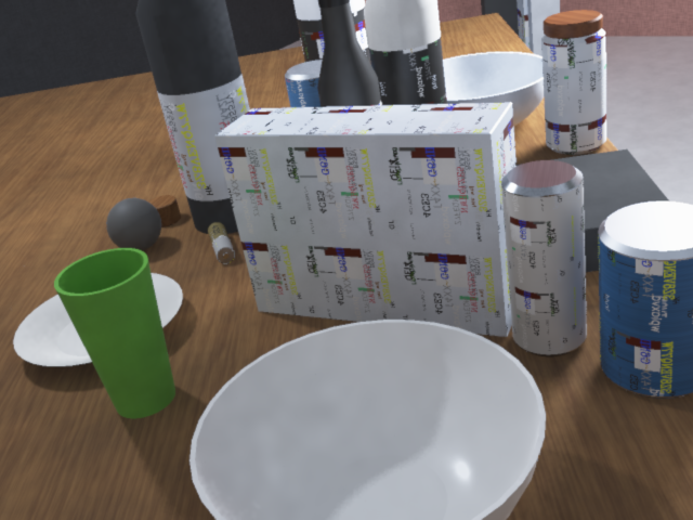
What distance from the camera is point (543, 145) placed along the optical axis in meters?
0.930

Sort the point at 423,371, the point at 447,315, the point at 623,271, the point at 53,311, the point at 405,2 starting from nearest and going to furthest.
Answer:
the point at 623,271 → the point at 423,371 → the point at 447,315 → the point at 53,311 → the point at 405,2

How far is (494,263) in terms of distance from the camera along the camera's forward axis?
0.585 metres

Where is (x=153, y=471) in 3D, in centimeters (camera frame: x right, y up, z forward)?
(-13.1, -14.3, 54.2)

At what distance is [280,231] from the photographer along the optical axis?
64.9cm

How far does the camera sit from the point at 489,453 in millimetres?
479

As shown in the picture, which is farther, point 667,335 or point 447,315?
point 447,315

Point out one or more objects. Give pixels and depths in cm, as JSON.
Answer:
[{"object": "ball", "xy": [133, 224], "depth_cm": 81.9}, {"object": "box", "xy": [375, 211], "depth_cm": 60.3}, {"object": "can", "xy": [546, 256], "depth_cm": 54.0}]

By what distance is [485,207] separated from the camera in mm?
565

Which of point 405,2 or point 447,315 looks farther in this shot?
point 405,2

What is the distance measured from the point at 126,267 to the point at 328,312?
17.2 centimetres

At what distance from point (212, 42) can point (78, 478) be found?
16.77 inches

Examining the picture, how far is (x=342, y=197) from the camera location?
1.997ft

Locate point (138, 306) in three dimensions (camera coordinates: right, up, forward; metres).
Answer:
(-0.144, -0.032, 0.556)

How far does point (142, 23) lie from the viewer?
76.8 centimetres

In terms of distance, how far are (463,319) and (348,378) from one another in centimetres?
12.6

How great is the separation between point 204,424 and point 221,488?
1.50 inches

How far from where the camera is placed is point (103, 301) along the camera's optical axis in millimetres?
539
